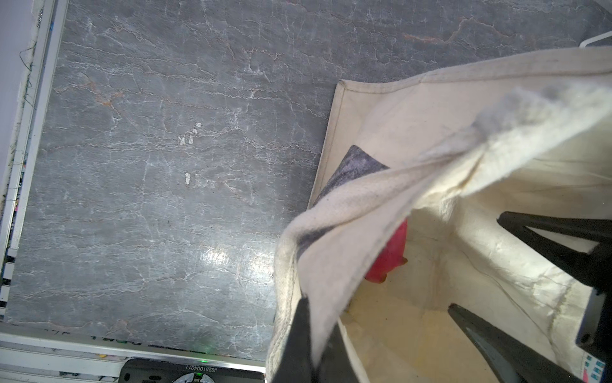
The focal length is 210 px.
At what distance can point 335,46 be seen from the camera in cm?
30.5

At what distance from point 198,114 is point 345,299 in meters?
0.293

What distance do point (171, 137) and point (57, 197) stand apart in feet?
0.500

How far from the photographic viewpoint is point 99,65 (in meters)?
0.261

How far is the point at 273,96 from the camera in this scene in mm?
298

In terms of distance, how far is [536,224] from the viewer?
172 millimetres

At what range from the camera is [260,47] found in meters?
0.289

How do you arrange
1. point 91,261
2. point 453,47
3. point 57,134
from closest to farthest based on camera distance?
point 57,134, point 91,261, point 453,47

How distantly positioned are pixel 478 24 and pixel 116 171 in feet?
1.857

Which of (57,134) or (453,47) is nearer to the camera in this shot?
(57,134)

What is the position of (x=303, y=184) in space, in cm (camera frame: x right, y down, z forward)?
(-0.9, -0.6, 31.9)

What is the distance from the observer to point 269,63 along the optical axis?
0.292 metres

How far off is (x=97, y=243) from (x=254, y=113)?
0.260 meters

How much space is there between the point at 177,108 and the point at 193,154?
0.058m

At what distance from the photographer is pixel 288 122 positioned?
305mm

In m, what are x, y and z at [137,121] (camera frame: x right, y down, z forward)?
(-0.219, -0.080, 0.273)

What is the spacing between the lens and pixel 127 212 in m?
0.282

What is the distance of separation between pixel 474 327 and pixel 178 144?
1.134 feet

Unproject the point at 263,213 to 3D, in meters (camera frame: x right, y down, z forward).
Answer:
(-0.067, 0.034, 0.313)

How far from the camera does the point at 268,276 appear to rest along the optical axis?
1.062ft

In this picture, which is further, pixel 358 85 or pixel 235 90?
pixel 358 85

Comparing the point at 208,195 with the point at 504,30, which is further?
the point at 504,30

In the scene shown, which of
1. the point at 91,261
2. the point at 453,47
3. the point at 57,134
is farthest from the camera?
the point at 453,47
